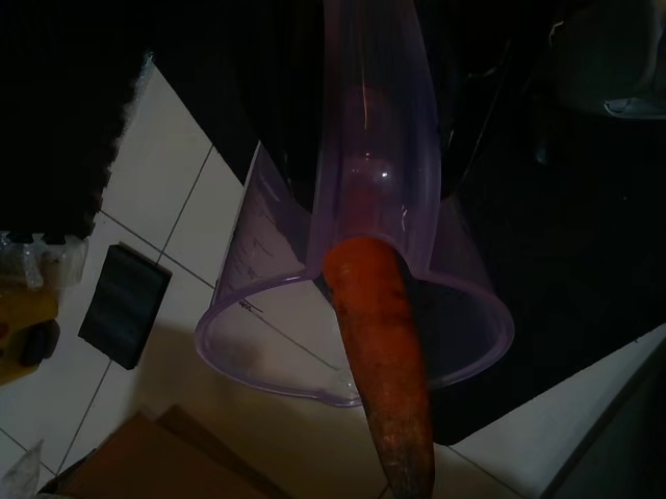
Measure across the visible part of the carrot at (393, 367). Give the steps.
Actual size ≈ 1.8 cm
Edges: (354, 378), (423, 359)
Size in pixels = √((423 - 354)² + (378 - 359)²) = 72 px
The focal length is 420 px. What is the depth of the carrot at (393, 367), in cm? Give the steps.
Depth = focal length × actual size / size in pixels = 420 × 1.8 / 72 = 10.5 cm
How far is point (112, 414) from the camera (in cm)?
91.0
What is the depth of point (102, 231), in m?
0.876
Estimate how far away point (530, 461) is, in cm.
69.3
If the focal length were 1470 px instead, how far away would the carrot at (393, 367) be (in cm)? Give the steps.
Depth = focal length × actual size / size in pixels = 1470 × 1.8 / 72 = 36.8 cm
